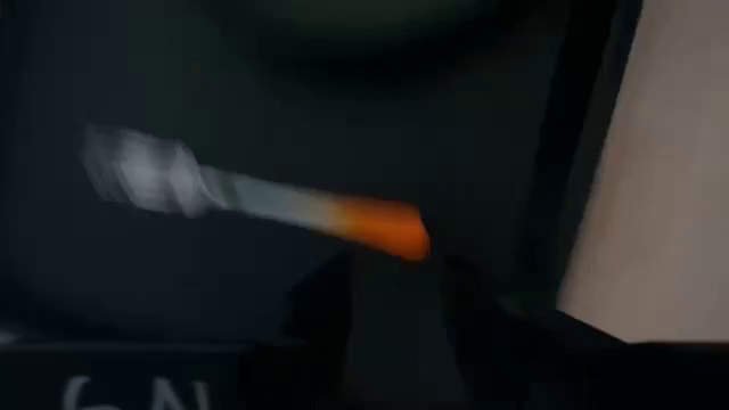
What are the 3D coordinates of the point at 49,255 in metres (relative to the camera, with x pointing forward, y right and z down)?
(0.211, -0.184, 0.027)

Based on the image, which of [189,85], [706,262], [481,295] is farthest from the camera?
[189,85]

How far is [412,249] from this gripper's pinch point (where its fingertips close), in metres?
0.067

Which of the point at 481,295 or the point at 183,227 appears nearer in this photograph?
the point at 481,295

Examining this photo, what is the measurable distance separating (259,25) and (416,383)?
0.641ft

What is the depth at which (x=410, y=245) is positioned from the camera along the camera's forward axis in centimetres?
17.5

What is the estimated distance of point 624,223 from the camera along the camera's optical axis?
168mm

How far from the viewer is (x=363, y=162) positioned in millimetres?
181

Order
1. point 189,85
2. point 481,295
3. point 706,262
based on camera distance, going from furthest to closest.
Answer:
point 189,85 → point 706,262 → point 481,295

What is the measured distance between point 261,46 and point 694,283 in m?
0.234

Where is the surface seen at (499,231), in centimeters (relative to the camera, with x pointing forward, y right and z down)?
(17.2, 6.2, 1.1)

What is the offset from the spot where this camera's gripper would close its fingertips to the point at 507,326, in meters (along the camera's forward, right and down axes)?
(-0.044, 0.015, 0.002)

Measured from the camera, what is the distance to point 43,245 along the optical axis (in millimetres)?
211

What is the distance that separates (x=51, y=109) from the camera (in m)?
0.207

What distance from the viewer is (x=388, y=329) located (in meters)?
0.182

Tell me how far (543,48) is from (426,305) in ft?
0.434

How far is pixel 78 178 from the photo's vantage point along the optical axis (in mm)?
206

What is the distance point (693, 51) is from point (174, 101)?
0.821 feet

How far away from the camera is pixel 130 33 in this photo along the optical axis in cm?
19.9

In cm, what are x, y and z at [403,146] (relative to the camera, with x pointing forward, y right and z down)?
(17.9, 1.8, -3.0)

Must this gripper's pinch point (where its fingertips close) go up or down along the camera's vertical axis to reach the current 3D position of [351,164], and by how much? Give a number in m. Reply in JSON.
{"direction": "up", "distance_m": 0.041}

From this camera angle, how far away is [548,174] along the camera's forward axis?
6.55 inches

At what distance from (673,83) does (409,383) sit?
0.606 ft

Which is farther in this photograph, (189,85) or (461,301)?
(189,85)

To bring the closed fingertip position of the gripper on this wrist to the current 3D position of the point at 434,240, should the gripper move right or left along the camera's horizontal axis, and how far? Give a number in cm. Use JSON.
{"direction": "right", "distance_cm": 2.2}

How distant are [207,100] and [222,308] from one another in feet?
0.359
